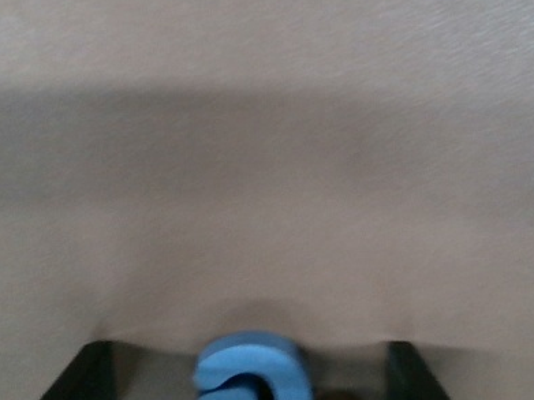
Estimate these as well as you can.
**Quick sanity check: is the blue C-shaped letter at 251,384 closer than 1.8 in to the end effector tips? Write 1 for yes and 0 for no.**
1

